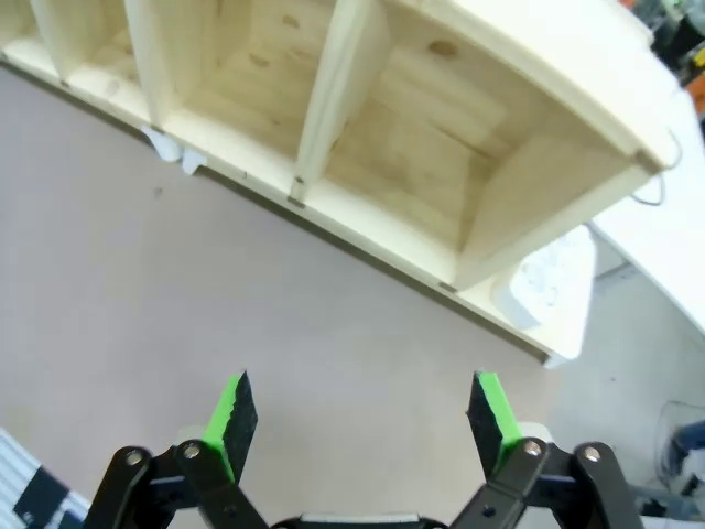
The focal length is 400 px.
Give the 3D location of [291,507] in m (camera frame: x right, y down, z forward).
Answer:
(-0.067, 0.252, 0.376)

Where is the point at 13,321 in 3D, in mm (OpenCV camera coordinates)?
(-403, 56, 348)

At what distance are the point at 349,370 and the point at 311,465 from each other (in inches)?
4.55

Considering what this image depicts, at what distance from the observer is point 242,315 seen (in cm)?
42.9

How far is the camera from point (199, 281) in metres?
0.428

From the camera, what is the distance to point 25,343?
0.347m

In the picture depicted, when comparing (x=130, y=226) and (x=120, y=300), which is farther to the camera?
(x=130, y=226)

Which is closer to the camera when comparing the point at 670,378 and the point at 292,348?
the point at 292,348

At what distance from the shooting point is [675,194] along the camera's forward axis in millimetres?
785

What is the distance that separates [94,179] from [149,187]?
8.2cm

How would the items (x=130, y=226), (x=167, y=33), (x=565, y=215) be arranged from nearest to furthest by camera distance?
(x=565, y=215), (x=167, y=33), (x=130, y=226)

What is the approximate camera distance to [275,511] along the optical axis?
371 mm

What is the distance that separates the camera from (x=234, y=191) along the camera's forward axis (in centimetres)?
47.0

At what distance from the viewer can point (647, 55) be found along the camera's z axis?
0.228 metres

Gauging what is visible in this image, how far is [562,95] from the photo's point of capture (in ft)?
0.594

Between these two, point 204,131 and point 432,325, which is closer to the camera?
point 204,131

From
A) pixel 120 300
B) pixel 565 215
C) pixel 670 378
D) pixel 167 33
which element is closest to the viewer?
pixel 565 215

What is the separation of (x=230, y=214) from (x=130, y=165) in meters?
0.155

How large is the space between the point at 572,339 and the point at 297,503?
39.8 cm

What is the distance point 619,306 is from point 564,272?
5.781 ft

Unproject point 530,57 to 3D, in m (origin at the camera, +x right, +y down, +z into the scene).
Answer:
(0.092, -0.112, 0.172)

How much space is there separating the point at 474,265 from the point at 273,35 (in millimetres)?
371

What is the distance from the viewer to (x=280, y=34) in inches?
17.02
